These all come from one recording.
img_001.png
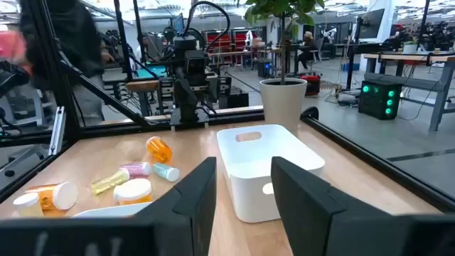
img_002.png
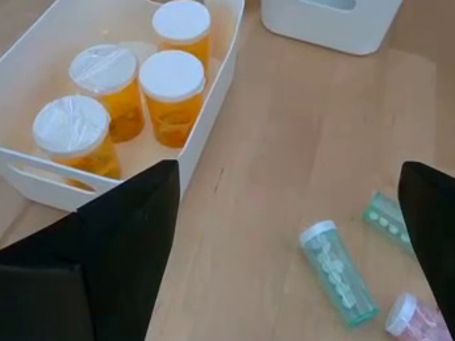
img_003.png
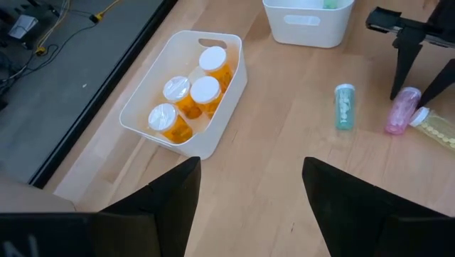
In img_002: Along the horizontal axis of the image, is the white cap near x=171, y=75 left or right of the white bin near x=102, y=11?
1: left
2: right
2
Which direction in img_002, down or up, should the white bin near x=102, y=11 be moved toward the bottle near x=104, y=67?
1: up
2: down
2
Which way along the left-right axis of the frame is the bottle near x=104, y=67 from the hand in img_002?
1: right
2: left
2
